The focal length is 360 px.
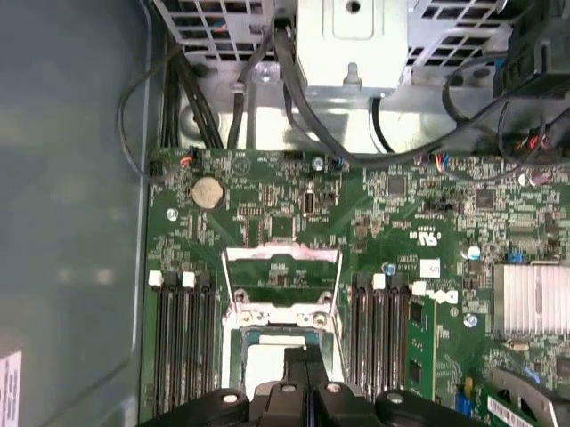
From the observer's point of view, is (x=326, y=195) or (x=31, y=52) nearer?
(x=31, y=52)

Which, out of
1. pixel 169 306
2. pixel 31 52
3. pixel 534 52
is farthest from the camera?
pixel 169 306

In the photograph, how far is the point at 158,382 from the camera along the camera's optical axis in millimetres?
223

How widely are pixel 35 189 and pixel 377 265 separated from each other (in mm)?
186

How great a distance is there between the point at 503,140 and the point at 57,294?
0.876 feet

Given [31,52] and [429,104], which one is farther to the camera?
[429,104]

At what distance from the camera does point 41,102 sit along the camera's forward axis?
0.132 metres

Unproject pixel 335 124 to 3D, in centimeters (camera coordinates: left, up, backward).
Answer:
(-3.7, 6.6, -24.9)

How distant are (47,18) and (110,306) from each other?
0.138m

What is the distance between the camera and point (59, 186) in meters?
0.144

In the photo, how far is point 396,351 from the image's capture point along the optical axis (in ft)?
0.723

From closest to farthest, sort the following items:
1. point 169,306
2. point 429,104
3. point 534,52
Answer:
1. point 534,52
2. point 169,306
3. point 429,104

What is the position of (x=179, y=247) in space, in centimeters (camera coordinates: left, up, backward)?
(6.8, -2.0, -23.0)

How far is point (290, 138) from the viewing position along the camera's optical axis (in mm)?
248

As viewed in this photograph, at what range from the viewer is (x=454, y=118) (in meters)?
0.222

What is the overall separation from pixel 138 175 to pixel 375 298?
0.168 metres

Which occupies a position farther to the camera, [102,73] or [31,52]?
[102,73]

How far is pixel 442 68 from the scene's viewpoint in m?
0.241

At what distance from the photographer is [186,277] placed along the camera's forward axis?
0.691 ft

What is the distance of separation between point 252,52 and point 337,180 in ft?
0.330

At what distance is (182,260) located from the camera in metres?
0.230

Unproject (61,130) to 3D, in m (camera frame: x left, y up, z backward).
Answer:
(0.092, 0.036, -0.146)

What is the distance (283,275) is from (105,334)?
0.350ft
